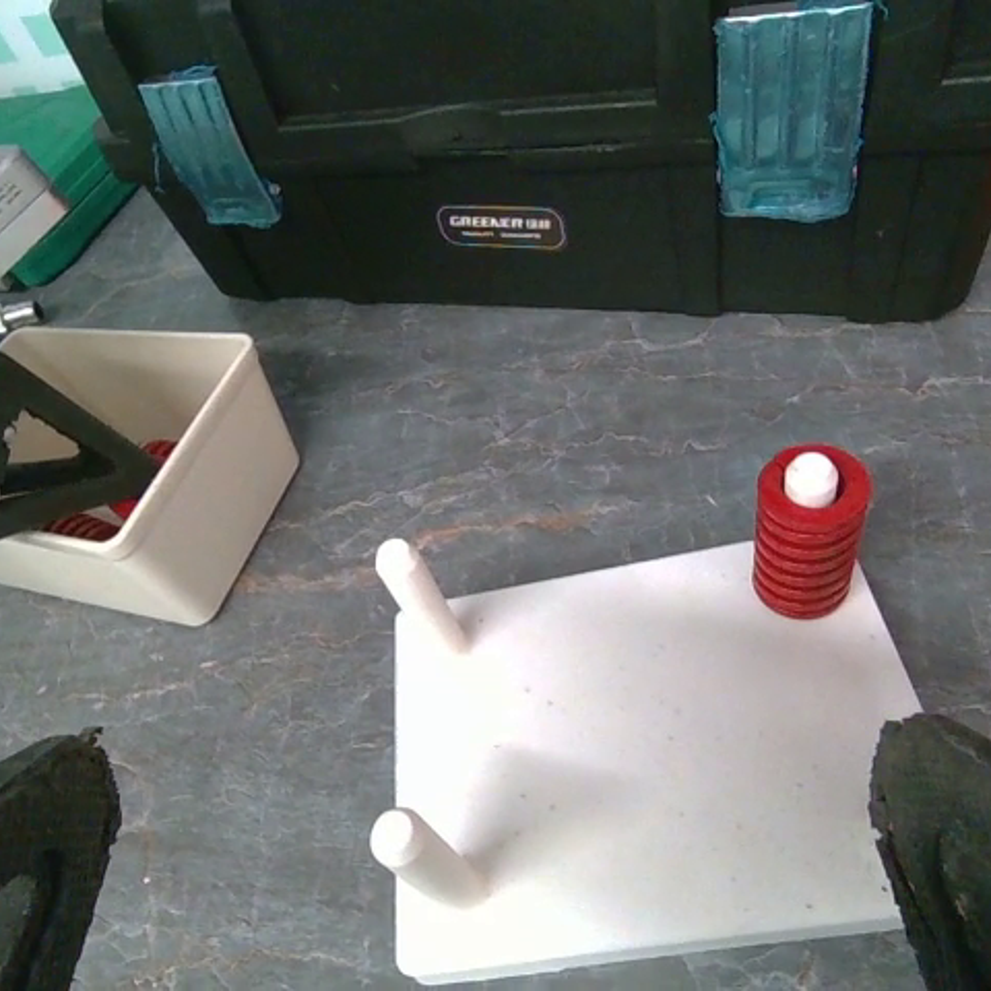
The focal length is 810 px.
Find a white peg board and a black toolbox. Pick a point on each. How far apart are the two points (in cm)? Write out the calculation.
White peg board: at (645, 744), depth ≈ 23.7 cm
Black toolbox: at (420, 129), depth ≈ 30.4 cm
Offset in the image plane ≈ 22.4 cm
Depth offset = 30.4 - 23.7 = 6.7 cm
Straight-line distance = √(offset in the image plane² + depth offset²) = √(22.4² + 6.7²) = 23.4 cm
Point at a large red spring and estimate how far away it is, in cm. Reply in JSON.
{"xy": [806, 548], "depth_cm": 21.8}
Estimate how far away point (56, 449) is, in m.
0.376
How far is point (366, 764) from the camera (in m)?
0.271
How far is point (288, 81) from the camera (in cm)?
31.4
